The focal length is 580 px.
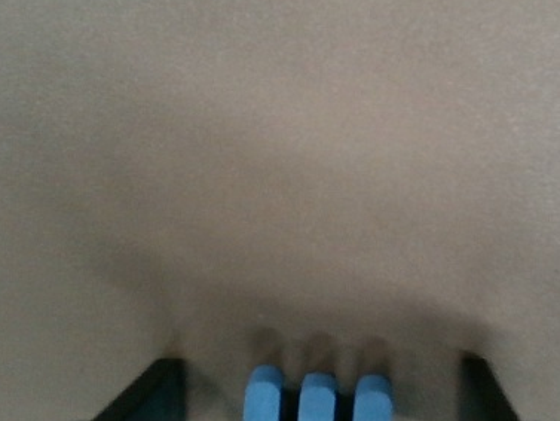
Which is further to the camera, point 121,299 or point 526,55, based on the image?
point 121,299

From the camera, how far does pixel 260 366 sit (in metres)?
0.149

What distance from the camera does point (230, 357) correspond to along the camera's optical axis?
0.150 meters

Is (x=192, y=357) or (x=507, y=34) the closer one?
(x=507, y=34)

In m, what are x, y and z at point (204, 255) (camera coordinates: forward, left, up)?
(0.144, 0.018, -0.011)

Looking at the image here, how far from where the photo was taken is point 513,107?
0.126 metres

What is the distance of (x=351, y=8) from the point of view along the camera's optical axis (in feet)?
0.409

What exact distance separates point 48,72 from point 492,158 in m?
0.104

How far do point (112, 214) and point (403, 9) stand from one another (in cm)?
8.3

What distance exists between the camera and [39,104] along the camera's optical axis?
0.139 metres

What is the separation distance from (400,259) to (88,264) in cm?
7.6

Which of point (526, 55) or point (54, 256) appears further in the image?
point (54, 256)

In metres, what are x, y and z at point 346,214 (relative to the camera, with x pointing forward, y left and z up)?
(0.137, -0.016, -0.001)

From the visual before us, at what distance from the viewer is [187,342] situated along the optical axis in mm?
150

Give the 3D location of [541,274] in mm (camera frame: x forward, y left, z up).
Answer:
(135, -64, -16)

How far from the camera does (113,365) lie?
15.4cm

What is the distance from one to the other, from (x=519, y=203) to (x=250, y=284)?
0.068m

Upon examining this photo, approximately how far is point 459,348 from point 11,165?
117 millimetres

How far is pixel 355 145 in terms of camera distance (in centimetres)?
13.2

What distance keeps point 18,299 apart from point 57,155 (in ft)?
0.126

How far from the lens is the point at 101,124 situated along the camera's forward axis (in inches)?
5.45
